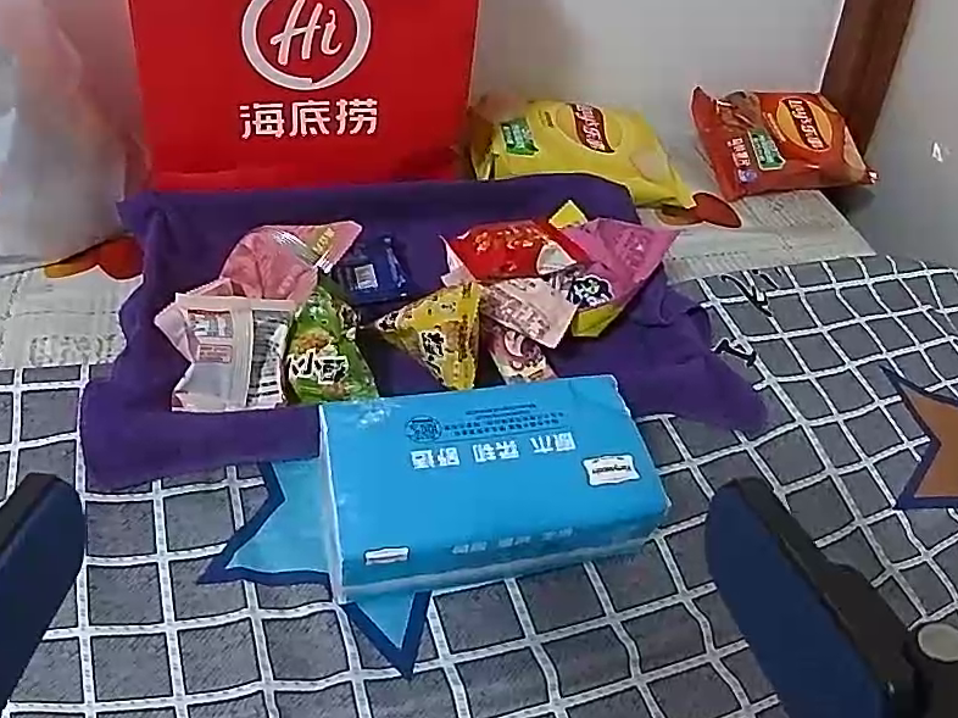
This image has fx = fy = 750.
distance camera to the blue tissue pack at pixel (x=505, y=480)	0.329m.
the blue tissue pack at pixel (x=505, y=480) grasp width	0.093m.
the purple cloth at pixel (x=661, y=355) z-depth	0.446m.
